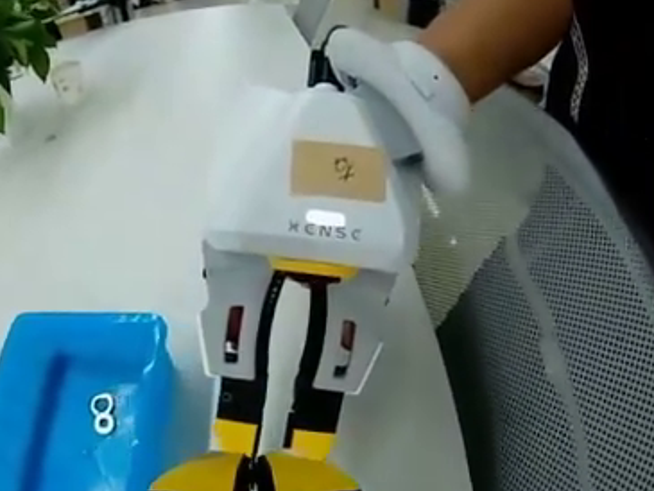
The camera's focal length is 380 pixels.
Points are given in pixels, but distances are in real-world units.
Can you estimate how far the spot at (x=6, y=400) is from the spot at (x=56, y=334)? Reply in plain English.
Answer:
That's roughly 64 mm.
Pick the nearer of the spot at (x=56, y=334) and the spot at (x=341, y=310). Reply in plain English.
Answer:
It looks like the spot at (x=341, y=310) is nearer.
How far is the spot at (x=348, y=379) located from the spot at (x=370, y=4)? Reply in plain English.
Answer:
It's about 6357 mm.
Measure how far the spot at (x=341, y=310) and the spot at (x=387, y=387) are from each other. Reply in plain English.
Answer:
~113 mm
